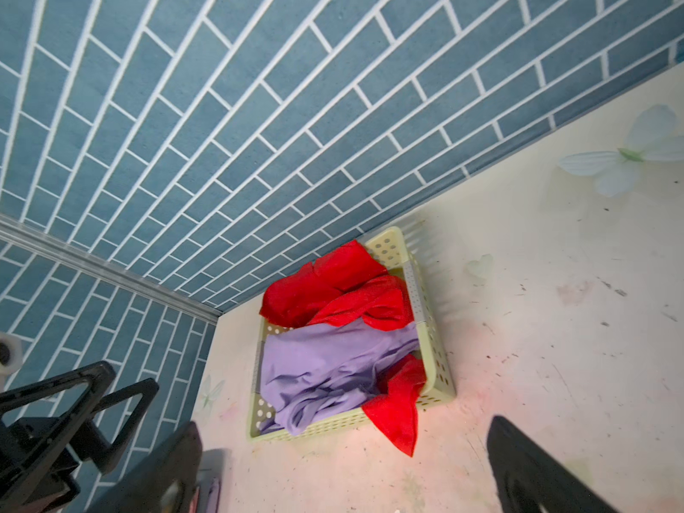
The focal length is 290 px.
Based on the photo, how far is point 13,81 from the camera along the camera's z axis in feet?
1.30

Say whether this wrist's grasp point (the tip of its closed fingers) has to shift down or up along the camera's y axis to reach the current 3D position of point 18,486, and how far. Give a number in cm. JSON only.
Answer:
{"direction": "down", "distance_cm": 6.2}

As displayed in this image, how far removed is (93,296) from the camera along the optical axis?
2.236 ft

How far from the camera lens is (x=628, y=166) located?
0.33m

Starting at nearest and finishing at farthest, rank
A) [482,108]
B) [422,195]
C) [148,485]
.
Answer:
1. [148,485]
2. [482,108]
3. [422,195]

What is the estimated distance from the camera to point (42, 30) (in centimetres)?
35.4

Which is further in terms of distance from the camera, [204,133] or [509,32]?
[204,133]

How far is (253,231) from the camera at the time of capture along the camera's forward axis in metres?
0.61

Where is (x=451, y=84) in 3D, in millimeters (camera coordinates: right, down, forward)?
(143, -209, 386)

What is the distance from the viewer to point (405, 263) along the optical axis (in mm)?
355

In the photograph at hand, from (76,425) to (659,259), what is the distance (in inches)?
18.87

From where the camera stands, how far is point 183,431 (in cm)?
8.4

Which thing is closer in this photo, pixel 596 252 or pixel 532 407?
pixel 532 407

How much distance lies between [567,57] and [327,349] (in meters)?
0.45

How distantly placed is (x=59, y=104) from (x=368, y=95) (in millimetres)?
442

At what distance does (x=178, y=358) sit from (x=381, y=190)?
0.68 metres

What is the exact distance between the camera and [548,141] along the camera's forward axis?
0.40 m

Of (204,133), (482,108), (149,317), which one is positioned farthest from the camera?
(149,317)

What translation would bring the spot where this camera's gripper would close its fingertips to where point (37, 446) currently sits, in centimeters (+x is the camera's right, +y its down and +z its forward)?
(-17.3, 4.7, 6.7)

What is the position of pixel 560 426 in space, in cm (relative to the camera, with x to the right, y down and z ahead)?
(19.9, 14.5, 25.9)

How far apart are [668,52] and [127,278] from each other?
41.41 inches

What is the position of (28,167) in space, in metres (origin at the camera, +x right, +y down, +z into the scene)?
(-0.545, -0.144, 0.503)

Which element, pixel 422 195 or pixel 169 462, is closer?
pixel 169 462

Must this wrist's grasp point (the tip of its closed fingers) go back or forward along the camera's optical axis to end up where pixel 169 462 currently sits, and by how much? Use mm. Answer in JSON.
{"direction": "back", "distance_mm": 18}

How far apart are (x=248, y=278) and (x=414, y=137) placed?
0.52m

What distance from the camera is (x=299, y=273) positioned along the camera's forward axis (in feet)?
1.59

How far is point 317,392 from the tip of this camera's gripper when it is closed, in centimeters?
29.2
